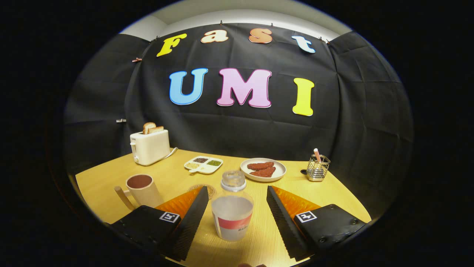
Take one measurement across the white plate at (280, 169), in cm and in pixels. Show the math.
Physical span ≈ 18.8 cm
Edge pixels: (241, 170), (286, 170)
Span in pixels = 286 - 241 = 45 px
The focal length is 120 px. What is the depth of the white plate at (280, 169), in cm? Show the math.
Depth = focal length × physical span / span in pixels = 120 × 18.8 / 45 = 50.1 cm
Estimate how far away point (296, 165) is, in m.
0.572
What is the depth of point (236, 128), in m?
0.747
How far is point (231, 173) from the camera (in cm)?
15.1
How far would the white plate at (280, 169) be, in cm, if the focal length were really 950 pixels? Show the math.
Depth = focal length × physical span / span in pixels = 950 × 18.8 / 45 = 396.9 cm
